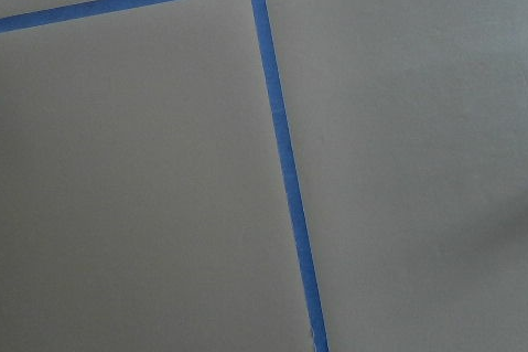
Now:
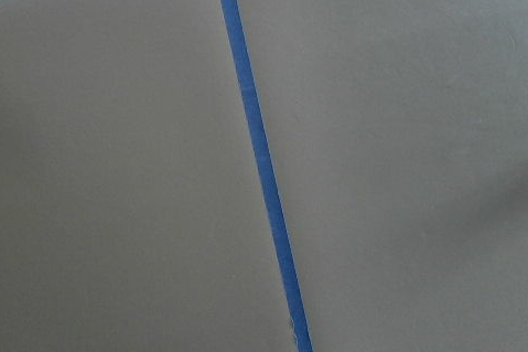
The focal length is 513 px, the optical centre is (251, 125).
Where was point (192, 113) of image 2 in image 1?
[226, 131]
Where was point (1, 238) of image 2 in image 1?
[44, 242]
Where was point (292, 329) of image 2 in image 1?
[312, 338]
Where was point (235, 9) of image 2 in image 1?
[269, 38]
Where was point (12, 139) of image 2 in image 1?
[60, 150]
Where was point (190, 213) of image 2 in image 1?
[220, 225]
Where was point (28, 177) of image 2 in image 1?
[72, 185]
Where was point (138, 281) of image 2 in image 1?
[169, 287]
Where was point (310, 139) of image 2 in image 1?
[334, 160]
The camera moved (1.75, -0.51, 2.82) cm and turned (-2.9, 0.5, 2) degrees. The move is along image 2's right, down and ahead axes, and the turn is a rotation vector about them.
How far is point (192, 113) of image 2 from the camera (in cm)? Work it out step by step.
Same point in image 1: (226, 131)
Lens distortion: small
With the camera's turn undone = (226, 131) rotated by (2.9, -0.5, -2) degrees = (221, 106)
Disparity in x = 221 - 192 = 29 px
Pixels from centre = 221 - 251 = -30 px
Depth = (focal length * move right - pixels from centre * move ahead) / disparity = (513 * 1.75 - (-30) * 2.82) / 29 = (897.75 - (-84.6)) / 29 = 982.35 / 29 = 33.9 cm
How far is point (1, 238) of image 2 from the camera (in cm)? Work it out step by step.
Same point in image 1: (44, 242)
Lens distortion: small
With the camera's turn undone = (44, 242) rotated by (2.9, -0.5, -2) degrees = (45, 222)
Disparity in x = 45 - 1 = 44 px
Pixels from centre = 45 - 251 = -206 px
Depth = (focal length * move right - pixels from centre * move ahead) / disparity = (513 * 1.75 - (-206) * 2.82) / 44 = (897.75 - (-580.92)) / 44 = 1478.67 / 44 = 33.6 cm
